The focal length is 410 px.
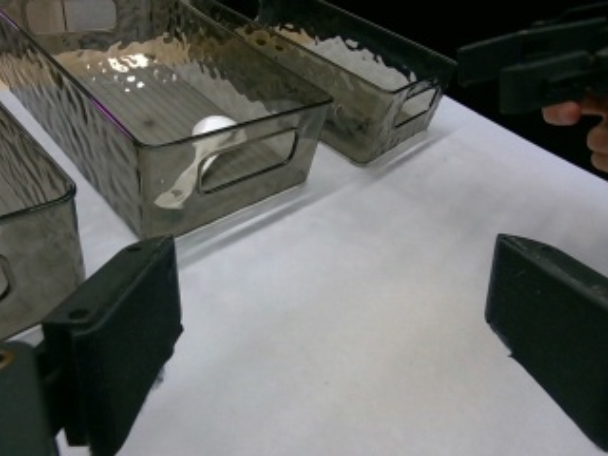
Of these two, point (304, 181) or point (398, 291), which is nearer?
point (398, 291)

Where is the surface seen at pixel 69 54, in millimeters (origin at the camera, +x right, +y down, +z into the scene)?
(-222, -165, 387)

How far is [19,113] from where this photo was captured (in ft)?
1.080

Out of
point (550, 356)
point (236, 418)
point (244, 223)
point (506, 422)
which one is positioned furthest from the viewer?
point (244, 223)

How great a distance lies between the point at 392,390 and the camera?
22.9cm

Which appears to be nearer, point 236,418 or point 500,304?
point 500,304

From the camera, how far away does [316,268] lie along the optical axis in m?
0.282

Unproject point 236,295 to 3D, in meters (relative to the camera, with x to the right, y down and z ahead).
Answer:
(-0.041, 0.041, 0.251)

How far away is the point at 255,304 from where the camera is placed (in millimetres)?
249

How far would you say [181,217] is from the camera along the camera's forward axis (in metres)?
0.260

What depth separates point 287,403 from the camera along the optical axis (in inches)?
8.28

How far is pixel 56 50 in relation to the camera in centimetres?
37.8

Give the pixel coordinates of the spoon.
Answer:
(211, 124)

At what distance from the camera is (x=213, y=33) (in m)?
0.369

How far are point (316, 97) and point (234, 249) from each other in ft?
0.427

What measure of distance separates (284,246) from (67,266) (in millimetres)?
137

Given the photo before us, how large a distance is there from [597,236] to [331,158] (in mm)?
270

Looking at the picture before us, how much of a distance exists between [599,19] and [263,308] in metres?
0.265
